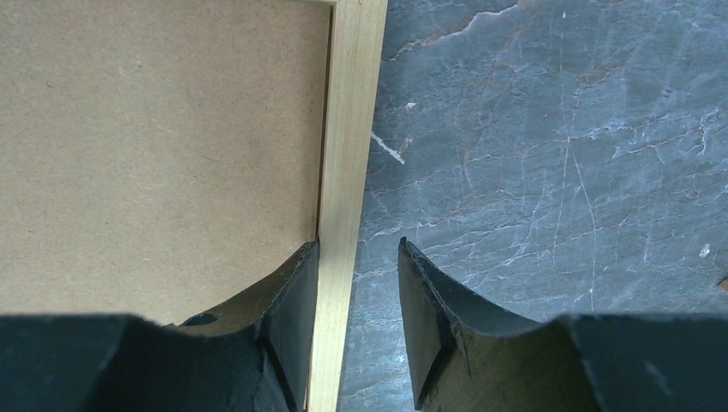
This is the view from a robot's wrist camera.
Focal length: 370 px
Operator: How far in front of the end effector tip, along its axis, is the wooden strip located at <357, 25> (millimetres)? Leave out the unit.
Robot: 33
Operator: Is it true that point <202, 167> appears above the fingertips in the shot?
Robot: yes
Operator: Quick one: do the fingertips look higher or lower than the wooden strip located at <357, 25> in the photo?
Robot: lower
